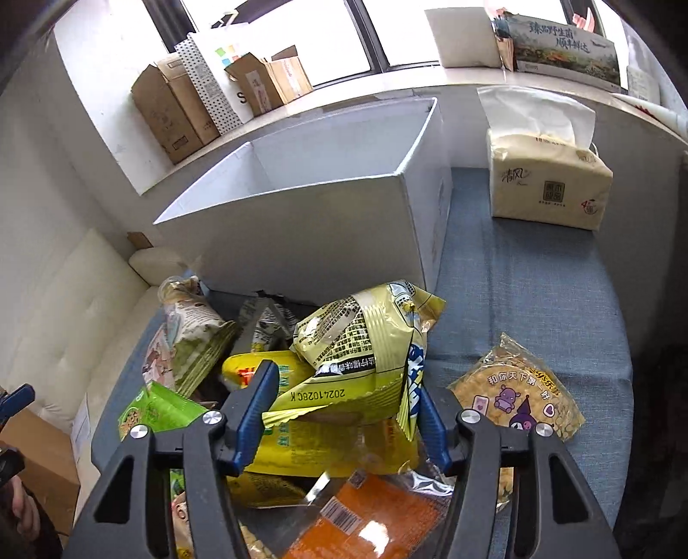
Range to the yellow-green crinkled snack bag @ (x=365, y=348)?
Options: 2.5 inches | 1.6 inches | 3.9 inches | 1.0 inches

3.9 inches

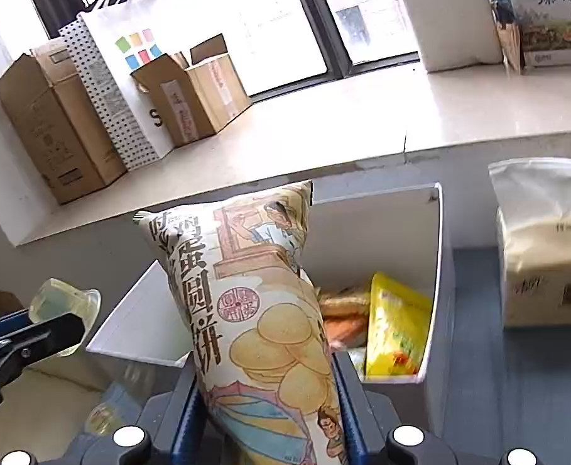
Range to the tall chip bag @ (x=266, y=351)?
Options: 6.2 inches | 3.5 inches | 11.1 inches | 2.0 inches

3.5 inches

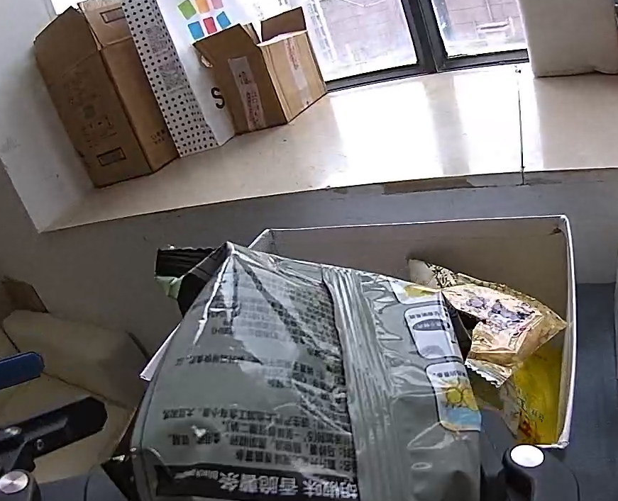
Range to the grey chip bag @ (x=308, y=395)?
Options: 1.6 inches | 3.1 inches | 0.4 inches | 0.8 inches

3.1 inches

